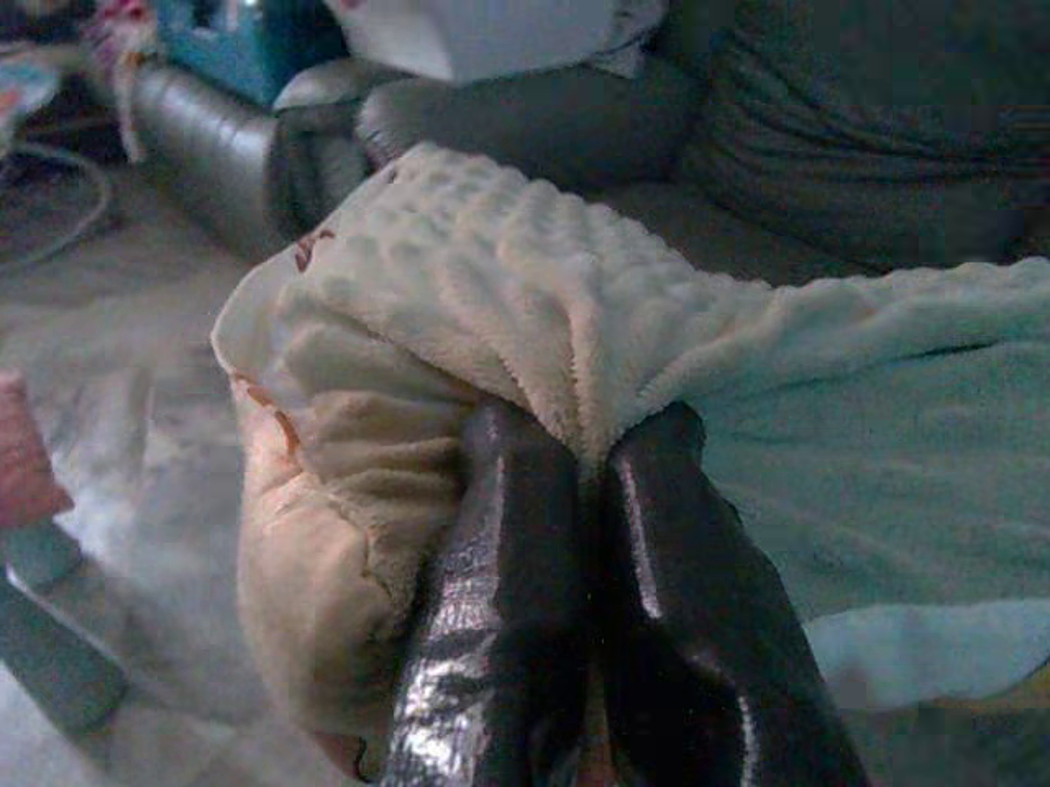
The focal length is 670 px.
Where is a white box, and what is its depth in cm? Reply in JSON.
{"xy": [456, 41], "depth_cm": 90.7}
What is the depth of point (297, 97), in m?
1.023
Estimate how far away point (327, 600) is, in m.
0.077
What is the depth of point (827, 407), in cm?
11.8
